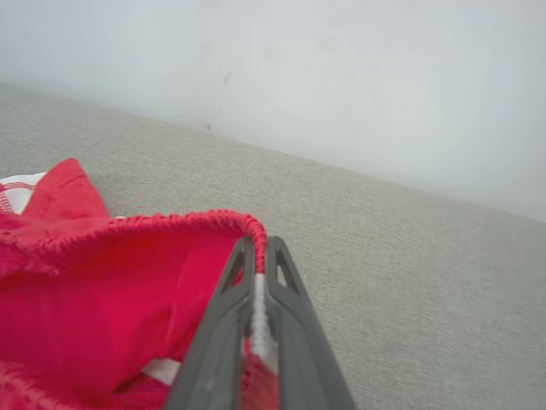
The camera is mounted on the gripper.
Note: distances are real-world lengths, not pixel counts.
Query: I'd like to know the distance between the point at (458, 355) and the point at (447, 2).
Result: About 13.9 inches.
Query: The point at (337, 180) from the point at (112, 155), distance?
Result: About 8.3 inches.
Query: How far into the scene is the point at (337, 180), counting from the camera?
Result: About 12.6 inches.
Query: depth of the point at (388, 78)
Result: About 15.9 inches.
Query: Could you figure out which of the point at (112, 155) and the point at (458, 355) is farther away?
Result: The point at (112, 155).
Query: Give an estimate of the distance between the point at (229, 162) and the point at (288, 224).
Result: About 3.8 inches.
